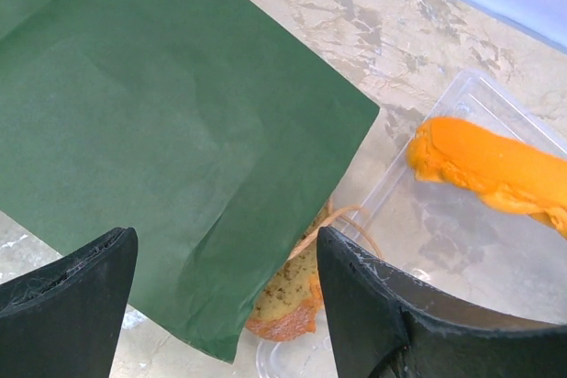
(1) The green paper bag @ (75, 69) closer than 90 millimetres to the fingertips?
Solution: No
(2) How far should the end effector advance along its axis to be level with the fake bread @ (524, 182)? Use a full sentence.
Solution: The along-axis distance from the fingertips to the fake bread @ (524, 182) works out to 113 millimetres.
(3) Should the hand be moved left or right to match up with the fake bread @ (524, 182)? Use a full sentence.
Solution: The fake bread @ (524, 182) is positioned to the gripper's right.
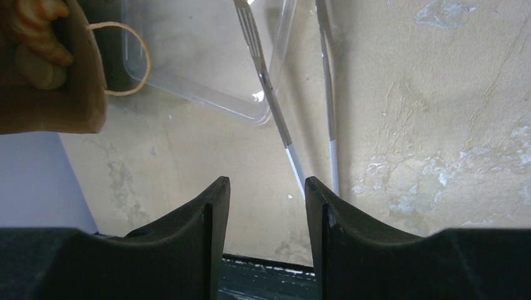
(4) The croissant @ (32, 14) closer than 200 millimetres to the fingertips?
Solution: No
